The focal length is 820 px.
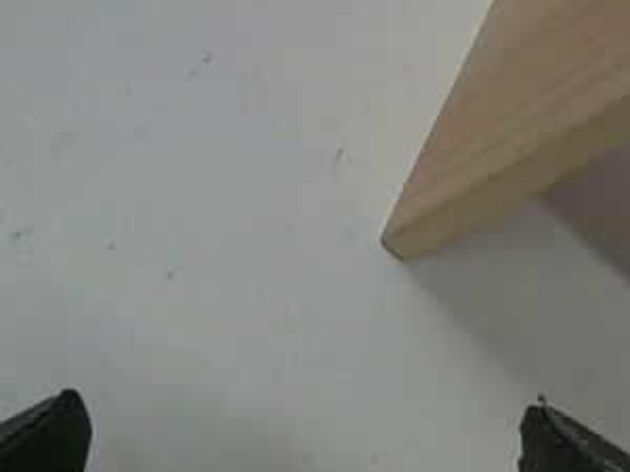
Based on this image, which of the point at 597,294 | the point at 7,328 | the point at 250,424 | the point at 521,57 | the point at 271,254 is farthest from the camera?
the point at 597,294

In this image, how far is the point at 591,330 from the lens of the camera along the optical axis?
1.268ft

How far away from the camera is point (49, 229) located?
0.860 ft

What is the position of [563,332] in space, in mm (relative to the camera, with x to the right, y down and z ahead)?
(115, 45, 375)

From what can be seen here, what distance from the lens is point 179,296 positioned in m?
0.278

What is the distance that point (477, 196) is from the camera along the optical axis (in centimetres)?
29.4

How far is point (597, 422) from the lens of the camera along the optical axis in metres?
0.366

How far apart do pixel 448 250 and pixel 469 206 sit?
0.186ft

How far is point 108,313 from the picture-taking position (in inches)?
10.31

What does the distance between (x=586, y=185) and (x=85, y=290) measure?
0.271m

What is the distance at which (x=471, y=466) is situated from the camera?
318 mm

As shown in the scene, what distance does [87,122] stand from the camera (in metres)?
0.283

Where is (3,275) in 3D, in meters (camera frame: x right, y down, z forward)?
(-0.094, 0.012, 0.249)

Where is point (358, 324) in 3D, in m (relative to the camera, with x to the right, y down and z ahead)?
(0.017, 0.034, 0.313)

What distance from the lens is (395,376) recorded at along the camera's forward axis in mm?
314

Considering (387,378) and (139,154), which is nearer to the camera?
(139,154)

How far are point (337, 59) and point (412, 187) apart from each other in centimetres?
6.4

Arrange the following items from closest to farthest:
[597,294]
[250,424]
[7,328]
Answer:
[7,328], [250,424], [597,294]

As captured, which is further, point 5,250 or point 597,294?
point 597,294

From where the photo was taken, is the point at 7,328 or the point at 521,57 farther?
the point at 521,57

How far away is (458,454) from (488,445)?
1.7 centimetres

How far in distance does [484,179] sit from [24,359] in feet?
0.530

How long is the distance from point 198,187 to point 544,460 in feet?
0.632
